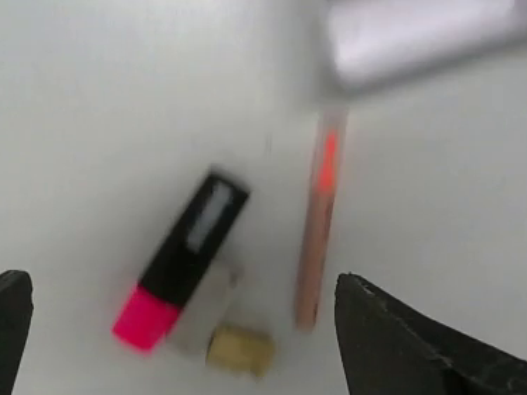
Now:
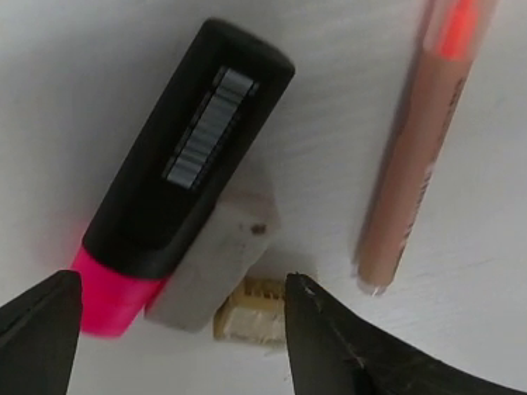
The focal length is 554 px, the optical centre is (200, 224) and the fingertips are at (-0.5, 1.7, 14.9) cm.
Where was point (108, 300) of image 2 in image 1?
[149, 320]
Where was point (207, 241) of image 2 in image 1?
[202, 290]
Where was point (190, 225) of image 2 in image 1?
[195, 274]
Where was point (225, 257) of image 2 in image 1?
[214, 301]
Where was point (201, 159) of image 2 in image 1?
[204, 234]
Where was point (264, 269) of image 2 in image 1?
[236, 315]
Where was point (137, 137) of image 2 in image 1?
[173, 224]
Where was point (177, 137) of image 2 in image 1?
[193, 221]
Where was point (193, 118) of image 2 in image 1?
[201, 207]
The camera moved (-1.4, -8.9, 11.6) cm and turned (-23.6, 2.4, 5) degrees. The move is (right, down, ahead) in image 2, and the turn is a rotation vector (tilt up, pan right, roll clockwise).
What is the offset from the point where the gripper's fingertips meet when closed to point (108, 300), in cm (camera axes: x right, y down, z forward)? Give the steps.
Match in image 1: (149, 320)
Lens distortion: small
With the camera's turn undone = (149, 320) rotated by (23.6, -2.4, -5) degrees = (123, 94)
Disparity in y = 94 − 300 = -206 px
Pixels from centre = 94 − 224 = -130 px
Depth = (focal length × move down − pixels from centre × move ahead) ÷ disparity = (554 × (-8.9) − (-130) × 11.6) ÷ (-206) = (-4930.6 − (-1508)) ÷ (-206) = -3422.6 ÷ (-206) = 16.6 cm
Right of the camera = (x − centre x) × depth ÷ focal length = (108 − 200) × 16.6 ÷ 554 = -2.8 cm
Down from the camera = (y − centre y) × depth ÷ focal length = (300 − 224) × 16.6 ÷ 554 = 2.3 cm
From the fingertips = (right, down, depth) − fingertips = (-2.8, 2.3, 16.6) − (-0.5, 1.7, 14.9) = (-2.3, 0.6, 1.7) cm
Between the fingers? maybe
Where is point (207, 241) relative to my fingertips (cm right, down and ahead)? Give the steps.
Match in image 1: (202, 290)
Lens distortion: small
With the camera's turn undone = (202, 290) rotated by (23.6, -2.4, -5) degrees = (174, 58)
Disparity in y = 58 − 241 = -183 px
Pixels from centre = 58 − 224 = -166 px
Depth = (focal length × move down − pixels from centre × move ahead) ÷ disparity = (554 × (-8.9) − (-166) × 11.6) ÷ (-183) = (-4930.6 − (-1925.6)) ÷ (-183) = -3005 ÷ (-183) = 16.4 cm
Right of the camera = (x − centre x) × depth ÷ focal length = (207 − 200) × 16.4 ÷ 554 = 0.2 cm
Down from the camera = (y − centre y) × depth ÷ focal length = (241 − 224) × 16.4 ÷ 554 = 0.5 cm
From the fingertips = (right, down, depth) − fingertips = (0.2, 0.5, 16.4) − (-0.5, 1.7, 14.9) = (0.7, -1.2, 1.5) cm
Between the fingers? no
